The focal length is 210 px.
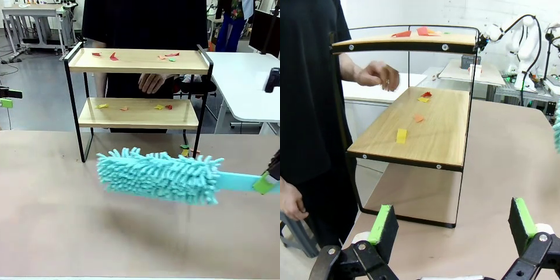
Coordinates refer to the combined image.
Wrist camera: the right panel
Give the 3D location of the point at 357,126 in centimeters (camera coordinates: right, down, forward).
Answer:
(-65.1, -14.2, 212.6)

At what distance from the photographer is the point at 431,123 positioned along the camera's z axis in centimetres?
44.3

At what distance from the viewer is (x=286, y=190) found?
46.0cm

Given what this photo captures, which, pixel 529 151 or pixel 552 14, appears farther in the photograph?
pixel 552 14

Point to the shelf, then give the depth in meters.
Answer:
(425, 136), 0.397 meters

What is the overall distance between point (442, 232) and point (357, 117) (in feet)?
6.166

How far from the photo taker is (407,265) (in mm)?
329

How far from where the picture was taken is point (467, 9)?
9.324 feet

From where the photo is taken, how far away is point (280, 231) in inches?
44.07

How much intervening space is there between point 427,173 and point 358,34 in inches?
73.97

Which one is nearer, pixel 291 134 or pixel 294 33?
pixel 294 33

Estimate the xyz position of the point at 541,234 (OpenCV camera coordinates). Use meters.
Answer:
(0.059, 0.046, 0.084)

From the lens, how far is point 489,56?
112.82 inches

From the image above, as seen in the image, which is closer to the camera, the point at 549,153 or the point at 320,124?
the point at 320,124

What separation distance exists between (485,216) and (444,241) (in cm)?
11.3

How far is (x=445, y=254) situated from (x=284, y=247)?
4.330ft

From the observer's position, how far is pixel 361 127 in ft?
7.001

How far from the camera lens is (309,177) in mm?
524
